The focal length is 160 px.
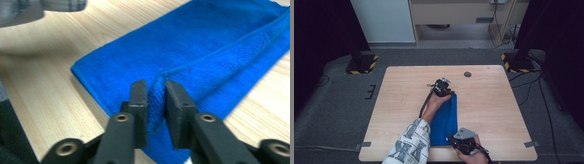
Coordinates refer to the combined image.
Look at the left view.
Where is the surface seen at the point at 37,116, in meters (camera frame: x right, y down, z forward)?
(-0.103, 0.033, 0.148)

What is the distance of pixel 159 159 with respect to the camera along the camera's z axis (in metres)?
0.103

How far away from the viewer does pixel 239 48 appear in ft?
0.575

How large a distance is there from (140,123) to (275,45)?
21.0 centimetres

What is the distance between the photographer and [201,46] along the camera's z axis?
194 millimetres

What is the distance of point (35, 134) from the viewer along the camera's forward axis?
0.138 m

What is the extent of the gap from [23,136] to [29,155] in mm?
27

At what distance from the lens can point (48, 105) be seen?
0.155 metres

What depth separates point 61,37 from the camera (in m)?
0.212

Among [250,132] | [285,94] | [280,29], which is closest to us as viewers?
[250,132]

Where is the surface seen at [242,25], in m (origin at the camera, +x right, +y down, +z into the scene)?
(0.133, -0.078, 0.216)

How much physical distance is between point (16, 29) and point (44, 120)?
0.536 feet

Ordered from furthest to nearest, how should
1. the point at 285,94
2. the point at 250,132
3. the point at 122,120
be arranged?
the point at 285,94
the point at 250,132
the point at 122,120

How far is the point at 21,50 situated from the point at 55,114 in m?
0.115

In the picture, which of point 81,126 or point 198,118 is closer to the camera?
point 198,118

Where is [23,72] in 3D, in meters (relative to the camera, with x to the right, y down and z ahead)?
(-0.141, -0.011, 0.178)

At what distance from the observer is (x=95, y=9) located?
0.822 ft

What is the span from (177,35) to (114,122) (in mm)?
171

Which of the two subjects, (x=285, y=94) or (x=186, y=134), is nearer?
(x=186, y=134)

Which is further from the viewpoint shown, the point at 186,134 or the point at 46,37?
the point at 46,37

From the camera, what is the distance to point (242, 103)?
0.152m

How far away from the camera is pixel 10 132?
7.53 inches

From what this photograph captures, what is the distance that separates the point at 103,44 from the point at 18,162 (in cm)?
16.7
